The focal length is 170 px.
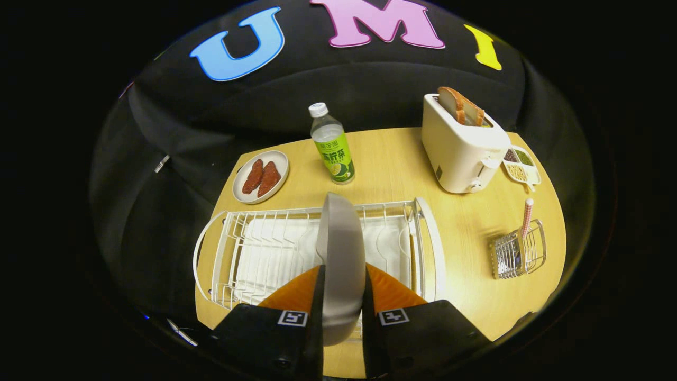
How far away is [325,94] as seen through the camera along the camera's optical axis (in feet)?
1.430

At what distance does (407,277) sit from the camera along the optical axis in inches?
9.91

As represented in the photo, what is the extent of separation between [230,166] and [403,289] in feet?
2.938

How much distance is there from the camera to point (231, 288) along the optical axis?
0.296m

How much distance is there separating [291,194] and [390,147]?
11.93 inches

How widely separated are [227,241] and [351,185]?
15.06 inches

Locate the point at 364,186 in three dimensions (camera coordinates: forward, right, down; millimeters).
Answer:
(396, 49, -30)

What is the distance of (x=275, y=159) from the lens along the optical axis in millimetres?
503

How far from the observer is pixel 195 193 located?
2.202 ft

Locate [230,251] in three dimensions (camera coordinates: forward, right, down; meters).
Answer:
(0.367, -0.299, 0.163)

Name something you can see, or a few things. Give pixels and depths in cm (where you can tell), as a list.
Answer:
- white wire dish rack [254, 254]
- green-labelled bottle [332, 144]: 30.0 cm
- spoon [527, 217]
- grey plate [341, 248]
- wire basket [518, 254]
- pale wooden table [466, 248]: 25.8 cm

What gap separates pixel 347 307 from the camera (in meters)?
0.082

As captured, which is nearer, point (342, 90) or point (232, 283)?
point (232, 283)

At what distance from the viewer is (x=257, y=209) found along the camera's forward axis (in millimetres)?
421

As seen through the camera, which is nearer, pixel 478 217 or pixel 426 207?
pixel 426 207

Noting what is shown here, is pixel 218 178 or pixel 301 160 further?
pixel 218 178

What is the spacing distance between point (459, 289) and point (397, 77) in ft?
2.039

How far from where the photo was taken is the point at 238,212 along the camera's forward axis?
0.339m
